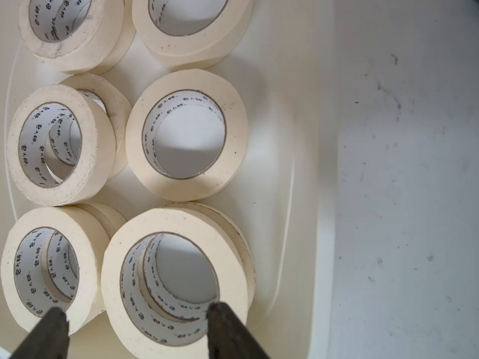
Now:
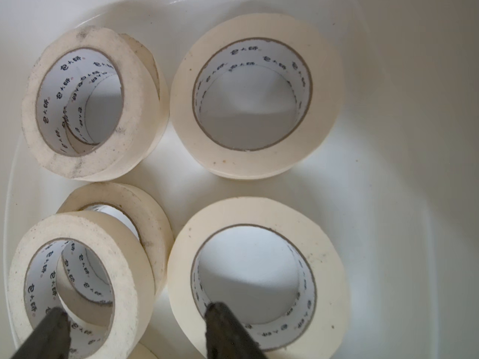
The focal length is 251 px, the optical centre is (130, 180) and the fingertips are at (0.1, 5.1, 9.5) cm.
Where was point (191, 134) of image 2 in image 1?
[147, 29]
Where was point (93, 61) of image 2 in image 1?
out of view
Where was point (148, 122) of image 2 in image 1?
[111, 13]
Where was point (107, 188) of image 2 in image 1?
[84, 77]
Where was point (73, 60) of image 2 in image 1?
out of view
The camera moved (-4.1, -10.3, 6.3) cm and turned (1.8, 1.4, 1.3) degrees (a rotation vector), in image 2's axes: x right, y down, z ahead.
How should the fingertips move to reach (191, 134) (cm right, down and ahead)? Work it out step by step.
In image 1: (147, 29)
Lens distortion: small, but non-square pixels can throw off triangulation
Depth by eye ~ 19.9 cm
Right of the camera ~ 4.8 cm
Down from the camera ~ -3.4 cm
Offset = (right, down, depth) - fingertips = (4.8, -3.4, 19.9) - (0.1, 5.1, 9.5) = (4.7, -8.5, 10.4) cm
Would the fingertips close on that exact spot? no
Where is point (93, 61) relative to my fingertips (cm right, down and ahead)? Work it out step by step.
In image 1: out of view, so can't triangulate
Depth by eye ~ 21.2 cm
Right of the camera ~ -3.2 cm
Down from the camera ~ -9.3 cm
Offset = (right, down, depth) - fingertips = (-3.2, -9.3, 21.2) - (0.1, 5.1, 9.5) = (-3.3, -14.4, 11.7) cm
Would the fingertips close on that exact spot? no
